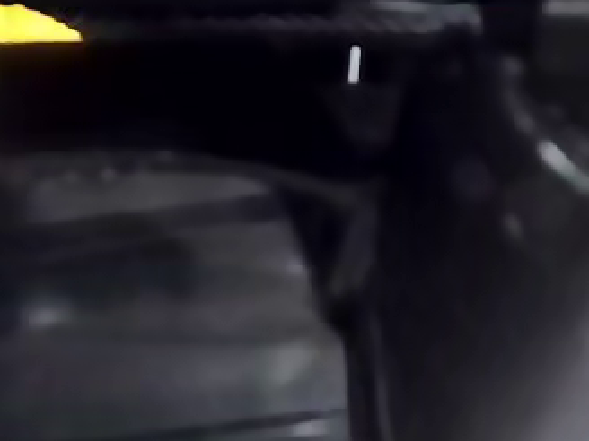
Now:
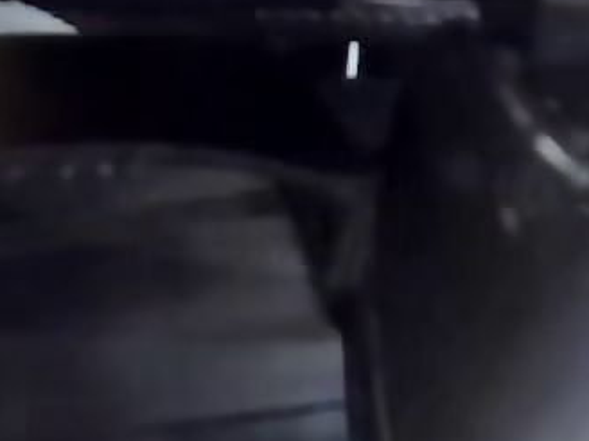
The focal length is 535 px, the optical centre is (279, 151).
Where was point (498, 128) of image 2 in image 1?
on the gripper
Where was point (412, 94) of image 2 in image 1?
on the gripper
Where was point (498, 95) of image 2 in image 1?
on the gripper
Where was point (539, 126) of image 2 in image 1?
on the gripper
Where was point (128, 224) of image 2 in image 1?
on the gripper
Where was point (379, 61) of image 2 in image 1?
on the gripper
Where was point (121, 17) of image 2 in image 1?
on the gripper
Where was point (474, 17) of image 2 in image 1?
on the gripper
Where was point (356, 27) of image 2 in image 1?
on the gripper
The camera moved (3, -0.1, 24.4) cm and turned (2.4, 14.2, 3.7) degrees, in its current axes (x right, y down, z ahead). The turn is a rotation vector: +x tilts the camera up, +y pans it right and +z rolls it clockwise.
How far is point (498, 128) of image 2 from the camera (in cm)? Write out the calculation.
Same point in image 1: it moves with the camera, so can't triangulate
Estimated depth: about 4.3 cm
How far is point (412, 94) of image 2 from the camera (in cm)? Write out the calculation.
Same point in image 1: it moves with the camera, so can't triangulate
Estimated depth: about 5.6 cm
